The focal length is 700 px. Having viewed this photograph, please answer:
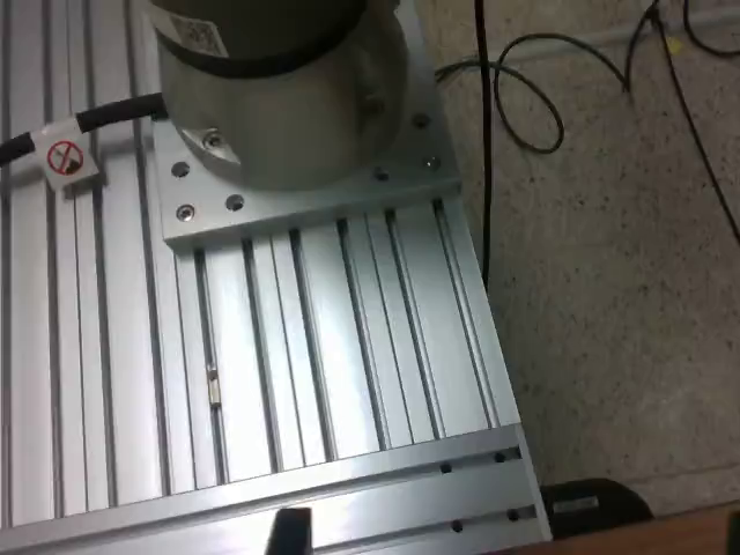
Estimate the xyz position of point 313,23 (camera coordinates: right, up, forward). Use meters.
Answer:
(-0.025, 0.118, 0.327)

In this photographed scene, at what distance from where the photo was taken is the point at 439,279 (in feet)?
1.366

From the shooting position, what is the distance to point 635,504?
2.265ft

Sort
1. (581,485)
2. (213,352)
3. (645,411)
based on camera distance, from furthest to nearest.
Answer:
(645,411) > (581,485) > (213,352)

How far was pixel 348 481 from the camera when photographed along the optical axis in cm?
37.8

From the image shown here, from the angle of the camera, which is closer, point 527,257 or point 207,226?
point 207,226

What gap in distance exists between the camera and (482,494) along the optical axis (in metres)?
0.371

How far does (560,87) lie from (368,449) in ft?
3.758

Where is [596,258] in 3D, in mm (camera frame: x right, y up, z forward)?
(396, 37, 1238)

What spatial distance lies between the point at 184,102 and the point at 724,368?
3.432ft

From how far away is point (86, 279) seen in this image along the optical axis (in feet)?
1.434

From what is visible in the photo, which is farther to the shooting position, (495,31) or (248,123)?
(495,31)

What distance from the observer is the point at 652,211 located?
126.1 centimetres

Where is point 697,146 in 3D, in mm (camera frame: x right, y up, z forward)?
(597, 243, 1298)

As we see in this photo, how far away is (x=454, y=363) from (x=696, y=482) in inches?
34.46

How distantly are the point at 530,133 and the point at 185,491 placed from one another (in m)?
1.106

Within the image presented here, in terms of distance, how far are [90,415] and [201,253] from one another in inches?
4.45

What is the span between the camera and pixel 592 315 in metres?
1.203

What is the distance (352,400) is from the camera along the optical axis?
1.297ft

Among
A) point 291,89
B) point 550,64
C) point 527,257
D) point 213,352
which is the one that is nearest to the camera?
point 291,89

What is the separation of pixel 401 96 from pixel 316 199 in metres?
0.080

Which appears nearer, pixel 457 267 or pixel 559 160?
pixel 457 267

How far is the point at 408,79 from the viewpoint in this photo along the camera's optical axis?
44.4 centimetres
